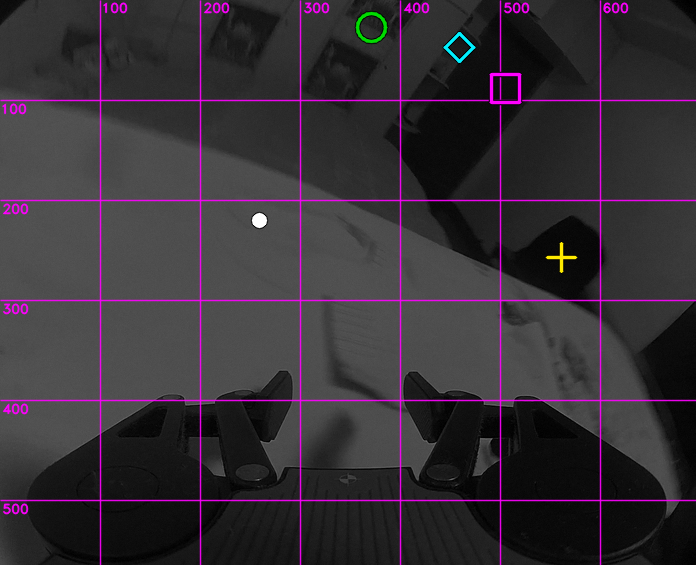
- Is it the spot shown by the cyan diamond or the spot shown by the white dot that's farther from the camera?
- the spot shown by the cyan diamond
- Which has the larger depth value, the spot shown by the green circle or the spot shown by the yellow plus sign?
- the spot shown by the yellow plus sign
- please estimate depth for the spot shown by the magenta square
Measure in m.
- 2.31 meters
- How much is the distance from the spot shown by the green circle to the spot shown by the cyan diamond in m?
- 0.92 meters
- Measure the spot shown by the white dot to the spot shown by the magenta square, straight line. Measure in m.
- 3.25 meters
